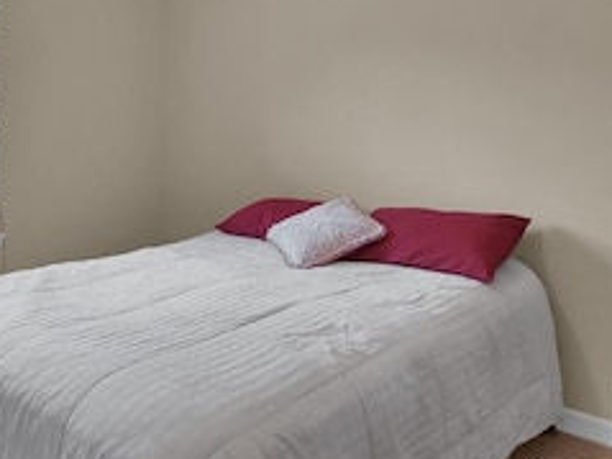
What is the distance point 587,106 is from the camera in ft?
9.33

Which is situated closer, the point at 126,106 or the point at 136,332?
the point at 136,332

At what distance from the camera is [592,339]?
3001mm

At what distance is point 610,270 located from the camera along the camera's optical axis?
291cm

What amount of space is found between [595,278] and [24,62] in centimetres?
286

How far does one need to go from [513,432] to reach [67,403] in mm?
1630

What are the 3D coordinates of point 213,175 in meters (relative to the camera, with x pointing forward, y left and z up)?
(4.06, 0.58, 0.34)

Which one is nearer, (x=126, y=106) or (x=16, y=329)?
(x=16, y=329)

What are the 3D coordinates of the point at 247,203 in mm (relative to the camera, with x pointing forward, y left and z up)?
(3939, 371, 167)

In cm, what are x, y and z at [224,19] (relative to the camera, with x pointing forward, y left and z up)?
(384, 50, 126)

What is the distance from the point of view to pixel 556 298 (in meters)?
3.05

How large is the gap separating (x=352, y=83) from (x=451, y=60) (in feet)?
1.71

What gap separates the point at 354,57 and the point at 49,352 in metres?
2.21

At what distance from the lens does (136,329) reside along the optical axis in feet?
6.55

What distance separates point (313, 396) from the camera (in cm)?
175

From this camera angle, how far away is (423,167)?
328 centimetres

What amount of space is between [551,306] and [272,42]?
1.86 meters

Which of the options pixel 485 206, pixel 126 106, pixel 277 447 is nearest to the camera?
pixel 277 447

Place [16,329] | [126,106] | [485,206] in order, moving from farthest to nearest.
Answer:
1. [126,106]
2. [485,206]
3. [16,329]

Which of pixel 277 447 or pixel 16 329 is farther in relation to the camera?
pixel 16 329

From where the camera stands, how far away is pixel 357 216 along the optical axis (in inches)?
122

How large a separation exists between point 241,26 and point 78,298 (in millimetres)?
2132

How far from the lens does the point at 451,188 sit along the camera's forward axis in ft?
10.6
